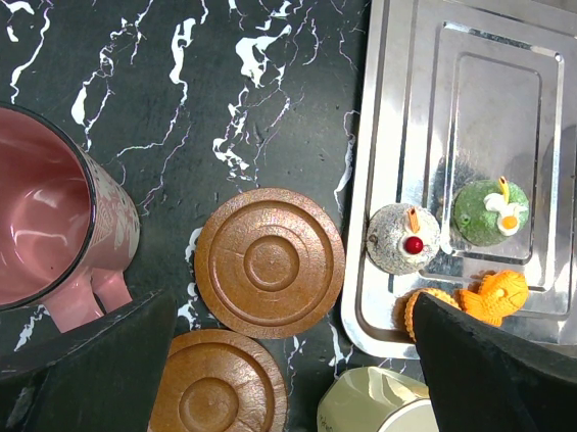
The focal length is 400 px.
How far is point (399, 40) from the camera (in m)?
0.331
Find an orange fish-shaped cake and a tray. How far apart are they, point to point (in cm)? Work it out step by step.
Orange fish-shaped cake: pixel (502, 295), depth ≈ 31.9 cm
Tray: pixel (484, 89), depth ≈ 34.7 cm
Gap in the image plane ≈ 17.7 cm
Depth gap = 34.7 − 31.9 = 2.8 cm
Total distance = √(gap in the image plane² + depth gap²) = √(17.7² + 2.8²) = 17.9 cm
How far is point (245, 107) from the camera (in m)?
0.301
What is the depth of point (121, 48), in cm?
28.4
